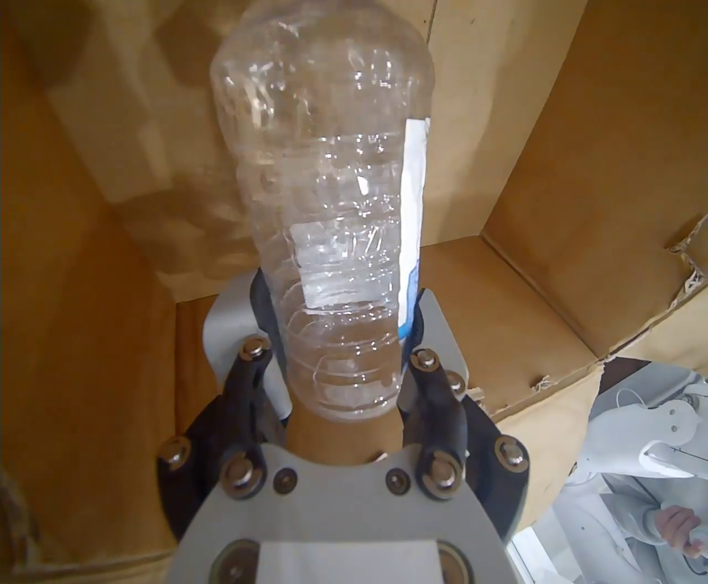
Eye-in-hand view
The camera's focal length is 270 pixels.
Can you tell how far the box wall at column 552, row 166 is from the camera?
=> 19.3 centimeters.
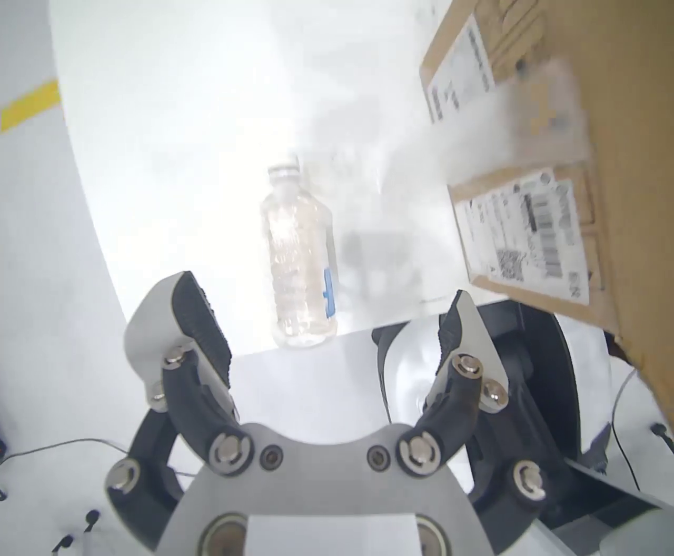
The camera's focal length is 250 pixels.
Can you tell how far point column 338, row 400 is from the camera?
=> 98.6 centimeters.
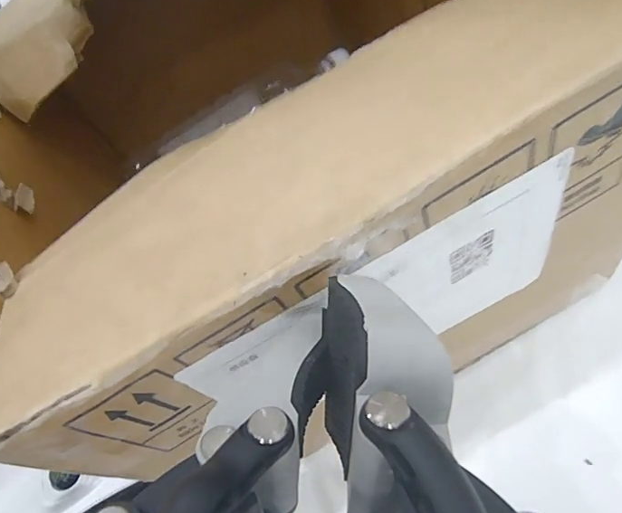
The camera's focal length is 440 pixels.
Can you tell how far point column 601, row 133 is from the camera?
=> 13.0 centimeters.
